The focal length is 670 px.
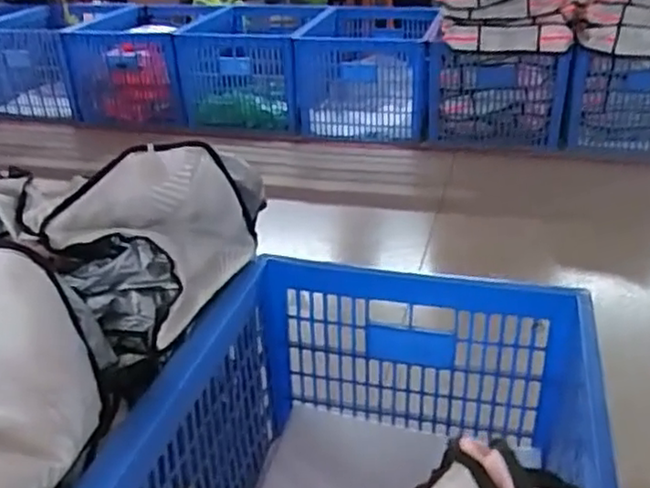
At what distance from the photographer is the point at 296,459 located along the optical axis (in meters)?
1.387

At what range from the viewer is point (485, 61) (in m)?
2.588

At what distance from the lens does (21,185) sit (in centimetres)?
104.4

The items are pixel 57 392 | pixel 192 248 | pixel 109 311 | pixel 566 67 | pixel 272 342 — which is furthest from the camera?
pixel 566 67

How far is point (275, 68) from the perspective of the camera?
108.58 inches

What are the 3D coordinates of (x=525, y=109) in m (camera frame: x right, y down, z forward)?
(0.781, -0.525, 2.620)

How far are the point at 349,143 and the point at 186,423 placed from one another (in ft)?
6.392

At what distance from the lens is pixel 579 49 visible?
2.517 meters

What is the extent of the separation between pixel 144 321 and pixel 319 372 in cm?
46.9

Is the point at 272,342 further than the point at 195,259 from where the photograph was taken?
Yes

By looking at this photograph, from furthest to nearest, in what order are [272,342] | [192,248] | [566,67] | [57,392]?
[566,67] > [272,342] > [192,248] > [57,392]

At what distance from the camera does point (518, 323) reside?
119.5 cm

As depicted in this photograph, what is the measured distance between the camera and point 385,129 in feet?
9.179

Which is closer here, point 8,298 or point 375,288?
point 8,298

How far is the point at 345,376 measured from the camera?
1.336 meters

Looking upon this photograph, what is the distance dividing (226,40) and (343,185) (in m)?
0.807

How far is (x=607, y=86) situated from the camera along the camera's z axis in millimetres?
2577

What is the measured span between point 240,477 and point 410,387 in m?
0.362

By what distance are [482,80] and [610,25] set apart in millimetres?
485

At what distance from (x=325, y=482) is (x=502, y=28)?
1838 mm

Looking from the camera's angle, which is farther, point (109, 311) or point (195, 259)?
point (195, 259)

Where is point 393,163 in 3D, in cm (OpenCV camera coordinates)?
(27.0, -31.6, 263.1)

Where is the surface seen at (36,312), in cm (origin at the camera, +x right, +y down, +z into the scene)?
(-35.7, 8.4, 83.4)
